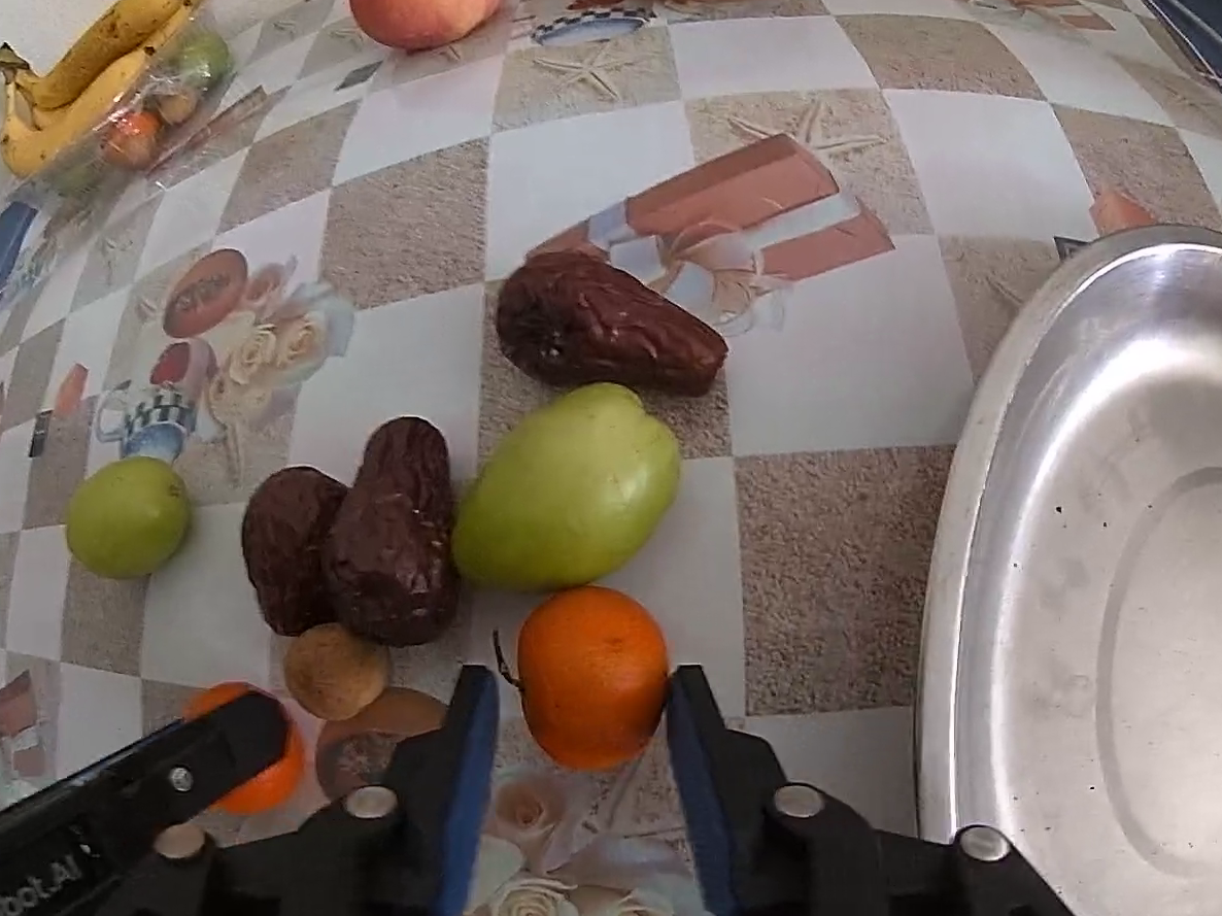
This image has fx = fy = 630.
Query: The green apple near (128, 513) would end up on which side, left or right, if the picture were turned through 180°?
Result: right
Query: Is it accurate to tell a viewer of this photo that the small orange fruit near (591, 652) sits on the right side of the small tan fruit near (334, 671)?
Result: yes
Query: Would a line sliding down from the top of the photo reach the green apple near (128, 513) before the small tan fruit near (334, 671)?
Result: yes
Query: Would a block dropped immediately to the image-right of the green apple near (128, 513) crowd the space between the green apple near (128, 513) and the small tan fruit near (334, 671)?
Result: yes
